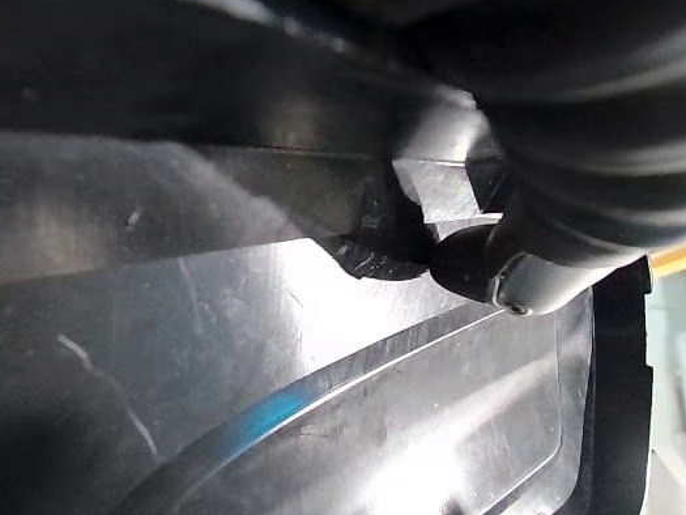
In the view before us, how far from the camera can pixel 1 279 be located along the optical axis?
72 millimetres

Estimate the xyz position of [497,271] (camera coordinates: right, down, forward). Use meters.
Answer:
(0.033, 0.003, 0.086)

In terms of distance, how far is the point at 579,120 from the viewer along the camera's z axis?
0.069 m

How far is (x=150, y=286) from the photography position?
84 mm

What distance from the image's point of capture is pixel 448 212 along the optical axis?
0.121 meters

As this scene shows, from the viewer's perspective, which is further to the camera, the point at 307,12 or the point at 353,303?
the point at 353,303

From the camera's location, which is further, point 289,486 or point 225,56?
point 289,486

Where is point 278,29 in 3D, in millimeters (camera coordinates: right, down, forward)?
(-10, -36, 66)

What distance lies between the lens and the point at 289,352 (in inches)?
3.61

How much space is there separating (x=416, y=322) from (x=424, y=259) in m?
0.019

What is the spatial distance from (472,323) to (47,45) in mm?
133

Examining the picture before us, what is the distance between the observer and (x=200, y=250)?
0.283 ft

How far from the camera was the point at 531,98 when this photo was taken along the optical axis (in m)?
0.070

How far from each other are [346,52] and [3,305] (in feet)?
0.259

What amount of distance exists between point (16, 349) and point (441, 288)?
0.104 meters

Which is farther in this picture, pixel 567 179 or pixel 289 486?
pixel 289 486

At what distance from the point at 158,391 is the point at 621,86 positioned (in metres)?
0.099

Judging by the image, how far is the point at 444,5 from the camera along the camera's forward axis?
6.6 cm

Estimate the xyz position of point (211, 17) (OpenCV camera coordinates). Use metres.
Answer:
(-0.020, -0.036, 0.062)

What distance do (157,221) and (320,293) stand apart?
39 millimetres

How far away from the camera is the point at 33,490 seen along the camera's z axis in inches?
2.73
